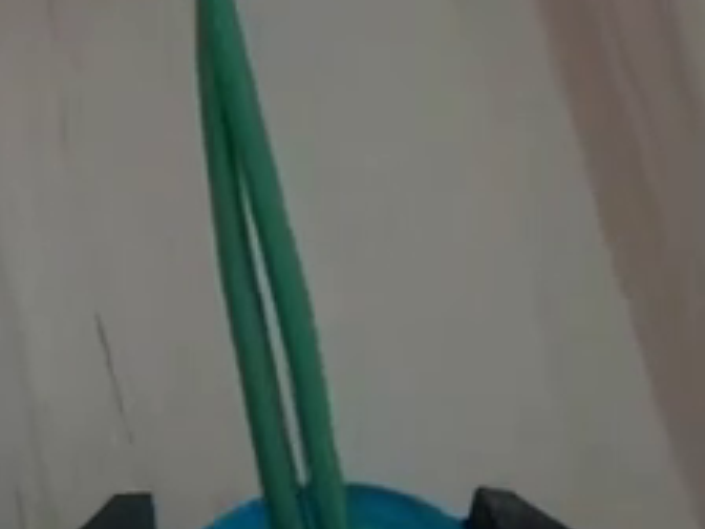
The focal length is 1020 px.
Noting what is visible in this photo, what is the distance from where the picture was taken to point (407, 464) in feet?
0.602

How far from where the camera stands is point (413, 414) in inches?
7.33

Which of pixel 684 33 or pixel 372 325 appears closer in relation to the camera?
pixel 372 325

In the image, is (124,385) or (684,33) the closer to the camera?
(124,385)

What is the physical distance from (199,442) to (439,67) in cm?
8.6

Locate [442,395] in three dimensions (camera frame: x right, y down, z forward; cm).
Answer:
(1.6, 2.4, 18.8)

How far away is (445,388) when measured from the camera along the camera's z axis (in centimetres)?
18.9

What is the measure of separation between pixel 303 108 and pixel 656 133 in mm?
69

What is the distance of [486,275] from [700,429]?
4.9 cm

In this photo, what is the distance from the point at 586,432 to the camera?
0.629ft

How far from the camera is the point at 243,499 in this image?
176 millimetres

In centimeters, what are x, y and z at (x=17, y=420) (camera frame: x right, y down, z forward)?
(-5.9, 2.7, 17.2)

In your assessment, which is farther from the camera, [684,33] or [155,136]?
[684,33]

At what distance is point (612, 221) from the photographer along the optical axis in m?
0.204

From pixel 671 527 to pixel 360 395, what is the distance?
0.202 feet

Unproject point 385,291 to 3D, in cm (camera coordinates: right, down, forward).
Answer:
(0.5, 0.5, 19.2)

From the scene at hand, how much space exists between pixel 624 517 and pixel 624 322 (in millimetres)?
36

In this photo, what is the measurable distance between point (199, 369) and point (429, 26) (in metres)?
0.082

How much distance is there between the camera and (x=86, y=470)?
6.77 inches

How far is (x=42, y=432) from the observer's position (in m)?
0.172

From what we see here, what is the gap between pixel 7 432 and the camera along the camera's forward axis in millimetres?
171
